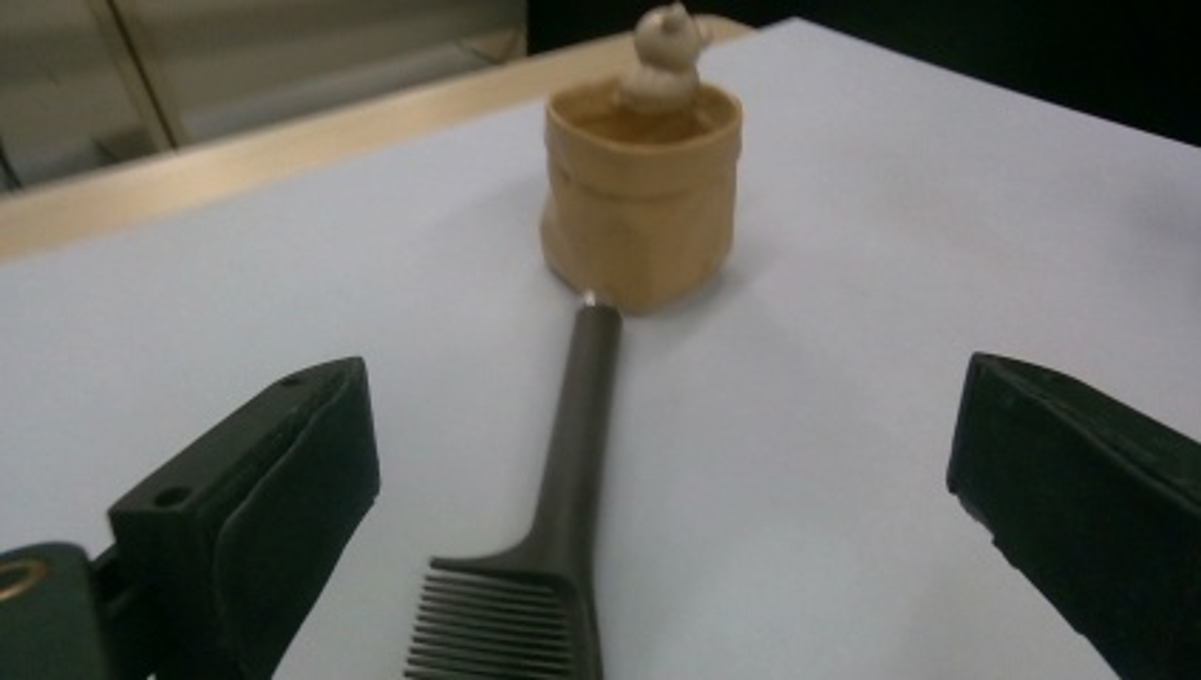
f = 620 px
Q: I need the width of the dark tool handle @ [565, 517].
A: roughly 17 mm
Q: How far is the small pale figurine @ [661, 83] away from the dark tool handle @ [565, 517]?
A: roughly 170 mm
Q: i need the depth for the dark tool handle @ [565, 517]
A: roughly 176 mm
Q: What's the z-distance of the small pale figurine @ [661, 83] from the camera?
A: roughly 243 mm
